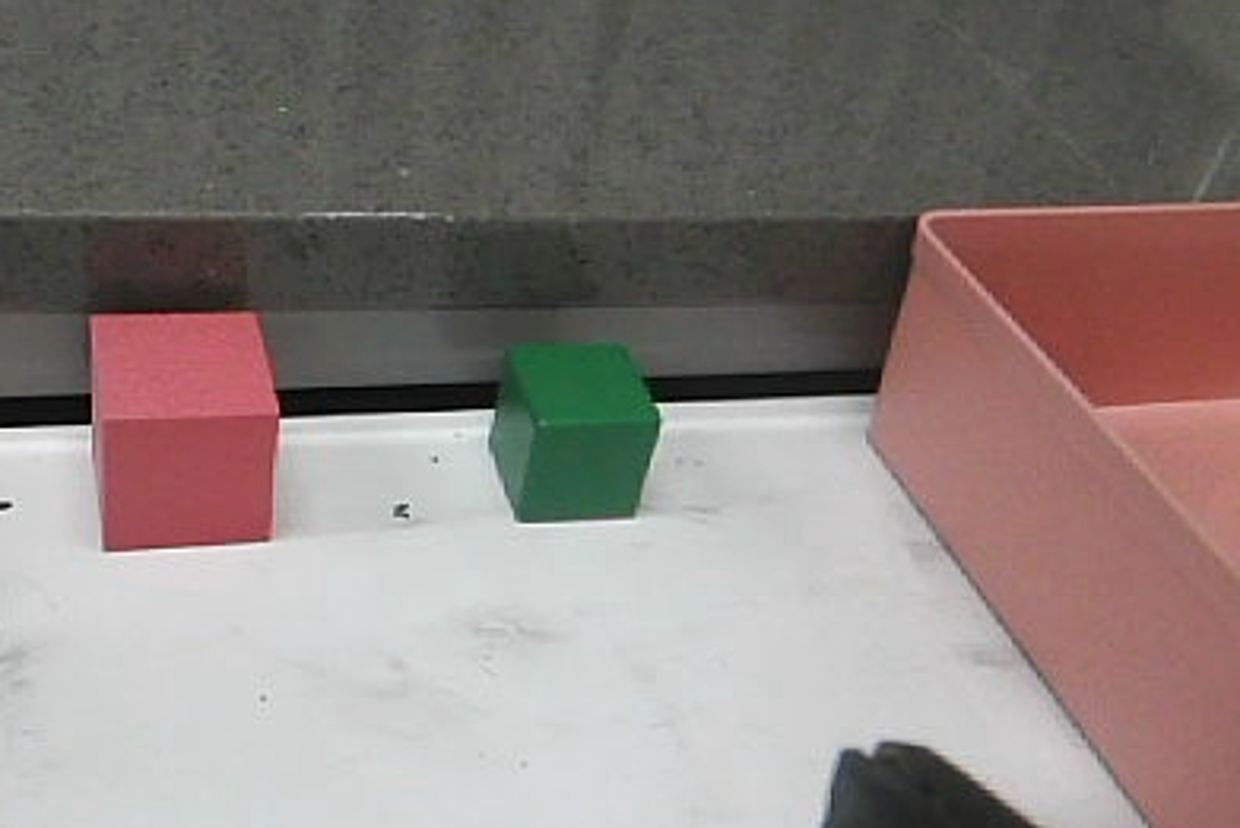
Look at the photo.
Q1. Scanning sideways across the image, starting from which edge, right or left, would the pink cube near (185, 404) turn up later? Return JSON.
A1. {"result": "right"}

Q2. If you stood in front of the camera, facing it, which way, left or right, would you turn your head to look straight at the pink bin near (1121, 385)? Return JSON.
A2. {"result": "left"}

